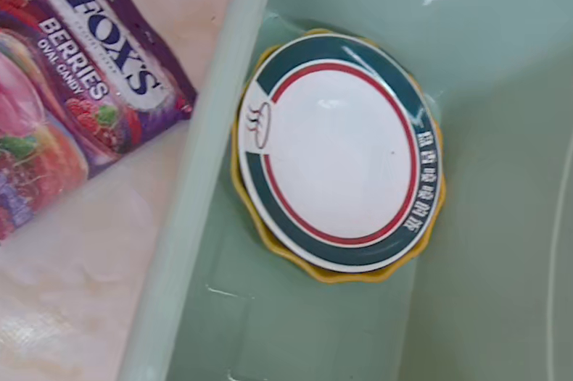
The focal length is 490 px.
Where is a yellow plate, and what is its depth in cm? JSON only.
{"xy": [343, 277], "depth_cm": 37.3}
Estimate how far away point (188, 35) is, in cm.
38.0
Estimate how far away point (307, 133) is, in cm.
39.7
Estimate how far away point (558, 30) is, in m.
0.353
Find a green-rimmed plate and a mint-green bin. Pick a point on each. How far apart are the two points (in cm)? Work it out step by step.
Green-rimmed plate: at (332, 156), depth ≈ 40.4 cm
Mint-green bin: at (510, 148), depth ≈ 38.3 cm
Gap across the image ≈ 14.0 cm
Depth gap = 40.4 - 38.3 = 2.1 cm
Distance = √(gap across the image² + depth gap²) = √(14.0² + 2.1²) = 14.2 cm
